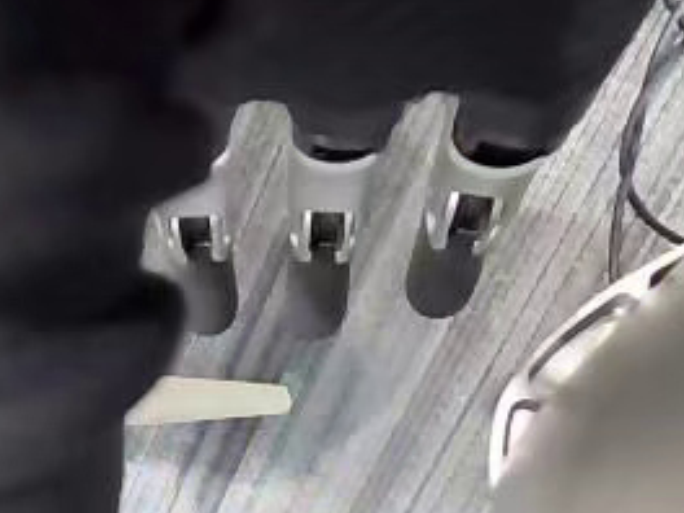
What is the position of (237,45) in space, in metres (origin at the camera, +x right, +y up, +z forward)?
(-0.008, 0.016, 0.064)

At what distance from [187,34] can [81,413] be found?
0.027m

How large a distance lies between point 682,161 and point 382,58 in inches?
21.93

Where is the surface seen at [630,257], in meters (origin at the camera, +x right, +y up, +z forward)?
(0.208, -0.004, 0.588)

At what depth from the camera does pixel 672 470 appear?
3.93 inches

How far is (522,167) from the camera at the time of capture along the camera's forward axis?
13.7 centimetres

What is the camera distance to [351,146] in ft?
0.470

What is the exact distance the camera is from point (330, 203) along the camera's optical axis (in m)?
0.162

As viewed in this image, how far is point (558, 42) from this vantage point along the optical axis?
0.285 ft

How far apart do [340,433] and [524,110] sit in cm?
54.5

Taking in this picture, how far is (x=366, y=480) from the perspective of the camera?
2.031 feet

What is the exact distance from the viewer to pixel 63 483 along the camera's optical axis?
56 millimetres

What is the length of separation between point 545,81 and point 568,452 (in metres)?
0.063

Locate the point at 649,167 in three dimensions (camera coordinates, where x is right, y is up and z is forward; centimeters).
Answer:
(21.6, 5.9, 58.8)

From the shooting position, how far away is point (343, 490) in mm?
623

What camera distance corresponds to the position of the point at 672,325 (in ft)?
0.433

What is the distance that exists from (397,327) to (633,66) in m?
0.245
